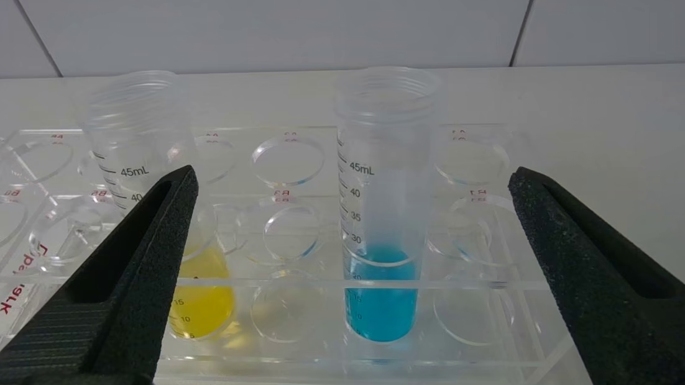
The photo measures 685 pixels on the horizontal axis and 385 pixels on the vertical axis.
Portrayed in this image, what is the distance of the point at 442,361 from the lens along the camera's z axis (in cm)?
17.5

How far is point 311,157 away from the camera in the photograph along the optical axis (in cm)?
26.9

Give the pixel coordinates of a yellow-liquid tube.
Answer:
[204, 301]

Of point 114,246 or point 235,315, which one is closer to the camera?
point 114,246

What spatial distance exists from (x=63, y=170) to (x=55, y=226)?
5.1 centimetres

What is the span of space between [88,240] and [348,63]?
23.7cm

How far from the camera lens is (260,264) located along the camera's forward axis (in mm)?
213

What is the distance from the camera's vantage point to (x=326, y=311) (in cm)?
19.5

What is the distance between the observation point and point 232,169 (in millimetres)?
263

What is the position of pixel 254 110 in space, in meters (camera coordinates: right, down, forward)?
(-0.068, -0.063, 0.304)

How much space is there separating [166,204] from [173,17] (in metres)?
0.279

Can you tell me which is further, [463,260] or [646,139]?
[646,139]

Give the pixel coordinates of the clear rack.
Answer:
[279, 369]

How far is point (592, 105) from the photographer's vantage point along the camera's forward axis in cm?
30.5

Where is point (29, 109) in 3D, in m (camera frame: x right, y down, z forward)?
(-0.253, -0.067, 0.310)

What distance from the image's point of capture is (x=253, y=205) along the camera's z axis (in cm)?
24.0

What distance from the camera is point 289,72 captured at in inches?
13.43

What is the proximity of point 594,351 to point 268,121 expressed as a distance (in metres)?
0.253

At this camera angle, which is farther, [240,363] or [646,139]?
[646,139]
